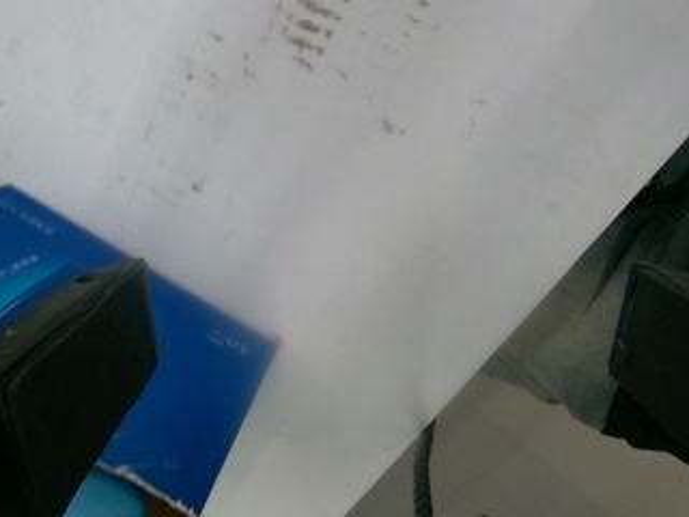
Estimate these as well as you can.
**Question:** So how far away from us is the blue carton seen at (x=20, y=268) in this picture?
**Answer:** roughly 11.4 in

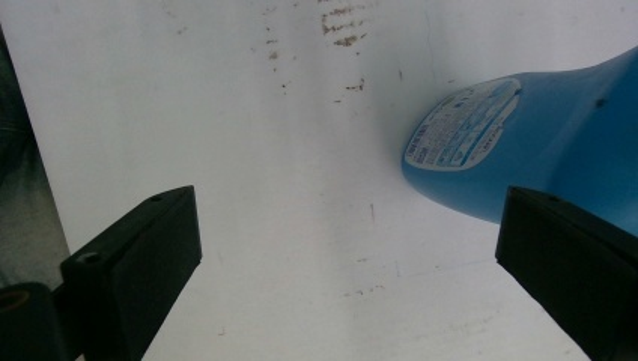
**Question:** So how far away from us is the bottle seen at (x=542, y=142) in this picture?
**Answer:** roughly 4.8 in

